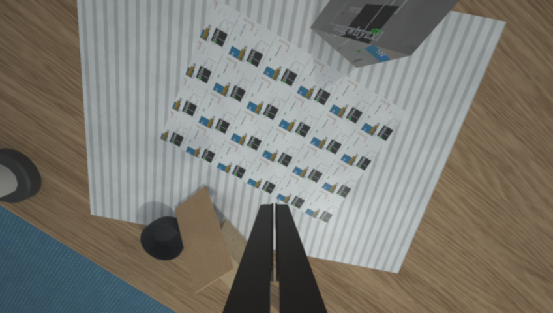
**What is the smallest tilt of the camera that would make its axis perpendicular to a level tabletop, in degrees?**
18 deg

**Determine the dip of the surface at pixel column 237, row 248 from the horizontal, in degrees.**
90 deg

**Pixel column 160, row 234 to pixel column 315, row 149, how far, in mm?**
303 mm

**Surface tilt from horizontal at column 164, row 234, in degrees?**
0 deg

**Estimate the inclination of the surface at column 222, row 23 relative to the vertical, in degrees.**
90 deg

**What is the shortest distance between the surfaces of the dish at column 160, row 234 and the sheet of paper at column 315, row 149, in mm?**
115 mm

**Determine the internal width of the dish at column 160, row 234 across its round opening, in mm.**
69 mm

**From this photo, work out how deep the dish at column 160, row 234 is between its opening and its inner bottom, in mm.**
27 mm

